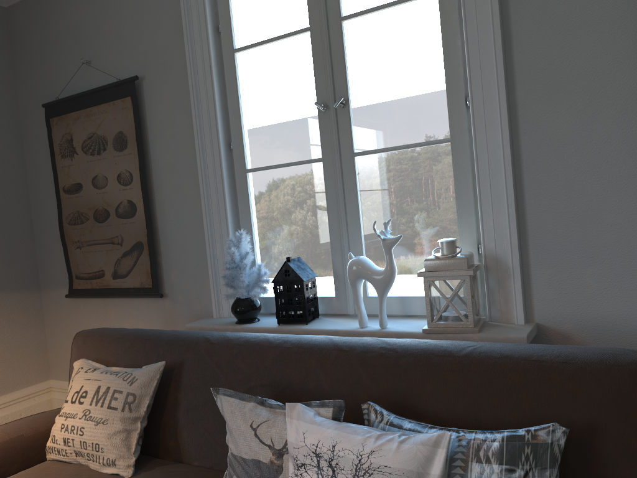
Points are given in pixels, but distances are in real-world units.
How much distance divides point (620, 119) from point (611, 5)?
361 mm

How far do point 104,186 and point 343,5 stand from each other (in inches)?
62.9

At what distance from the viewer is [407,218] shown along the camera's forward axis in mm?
2202

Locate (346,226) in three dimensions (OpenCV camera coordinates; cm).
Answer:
(12, -4, 234)

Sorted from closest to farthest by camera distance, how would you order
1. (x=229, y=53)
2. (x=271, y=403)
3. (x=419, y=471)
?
(x=419, y=471) < (x=271, y=403) < (x=229, y=53)

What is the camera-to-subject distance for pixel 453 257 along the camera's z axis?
1.91 meters

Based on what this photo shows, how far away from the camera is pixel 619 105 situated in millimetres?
1757

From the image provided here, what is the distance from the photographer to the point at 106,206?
2.99 metres

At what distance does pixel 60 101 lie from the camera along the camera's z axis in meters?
3.09

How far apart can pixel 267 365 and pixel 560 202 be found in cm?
112

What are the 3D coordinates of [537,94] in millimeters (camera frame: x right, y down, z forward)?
(744, -478, 1876)

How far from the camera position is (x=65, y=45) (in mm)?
3109

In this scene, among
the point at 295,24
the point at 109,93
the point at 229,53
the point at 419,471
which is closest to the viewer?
the point at 419,471

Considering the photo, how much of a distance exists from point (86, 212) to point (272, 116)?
51.0 inches

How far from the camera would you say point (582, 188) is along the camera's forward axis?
1.83m

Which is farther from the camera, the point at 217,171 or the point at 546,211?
the point at 217,171

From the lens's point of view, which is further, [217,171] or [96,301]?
[96,301]

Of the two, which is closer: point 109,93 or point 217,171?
point 217,171

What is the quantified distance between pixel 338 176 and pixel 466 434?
1270 millimetres

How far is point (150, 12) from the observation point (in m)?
2.75

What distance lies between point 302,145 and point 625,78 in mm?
1246

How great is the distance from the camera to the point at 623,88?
5.73ft

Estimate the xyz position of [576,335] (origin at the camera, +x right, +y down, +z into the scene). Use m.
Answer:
(0.88, 0.34, 1.88)
